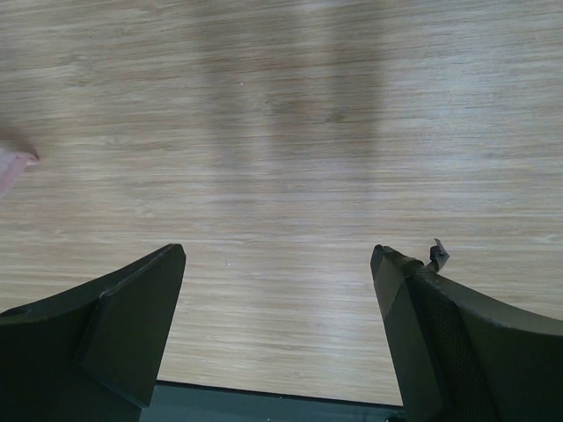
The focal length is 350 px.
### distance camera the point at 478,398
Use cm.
7.1 centimetres

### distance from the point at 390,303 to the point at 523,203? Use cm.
11.1 centimetres

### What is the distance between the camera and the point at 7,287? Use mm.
296 millimetres

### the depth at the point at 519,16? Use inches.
5.6 inches

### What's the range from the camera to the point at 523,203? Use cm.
18.1 centimetres

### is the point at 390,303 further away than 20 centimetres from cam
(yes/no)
no

